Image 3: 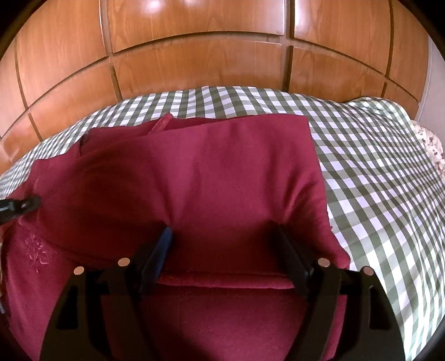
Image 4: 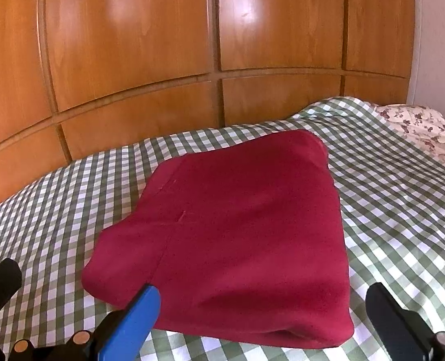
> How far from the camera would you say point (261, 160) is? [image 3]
About 0.137 m
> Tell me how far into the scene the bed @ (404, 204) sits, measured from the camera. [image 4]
About 0.294 m
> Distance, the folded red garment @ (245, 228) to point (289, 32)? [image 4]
About 0.524 m
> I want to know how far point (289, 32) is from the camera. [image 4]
About 0.518 m
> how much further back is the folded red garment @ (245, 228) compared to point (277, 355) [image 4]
About 0.058 m
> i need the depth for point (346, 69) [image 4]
About 0.591 m
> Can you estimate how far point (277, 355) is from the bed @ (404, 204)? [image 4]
About 0.285 m
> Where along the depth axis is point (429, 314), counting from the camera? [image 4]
About 0.154 m
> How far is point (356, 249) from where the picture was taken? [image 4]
About 0.235 m
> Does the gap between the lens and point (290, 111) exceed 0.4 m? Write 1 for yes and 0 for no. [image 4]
1
